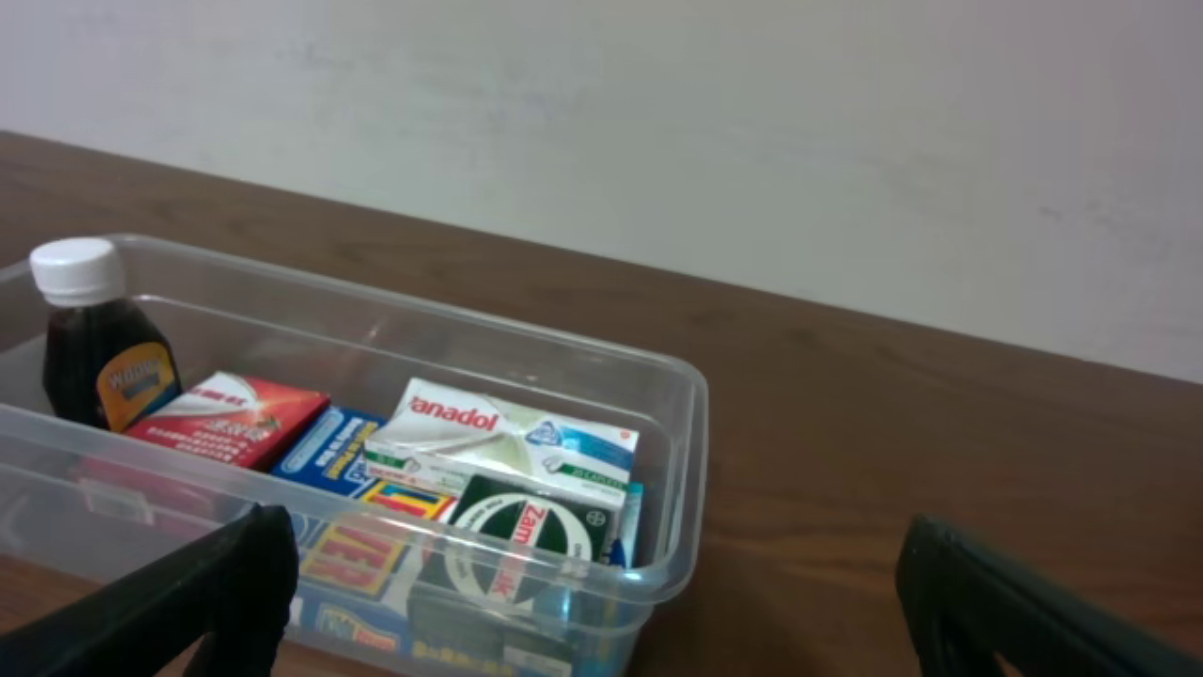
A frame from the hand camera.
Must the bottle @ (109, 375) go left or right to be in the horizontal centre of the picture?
right

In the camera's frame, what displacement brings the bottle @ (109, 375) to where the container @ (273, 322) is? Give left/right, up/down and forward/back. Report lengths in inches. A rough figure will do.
right 2, then up 1, then forward 2

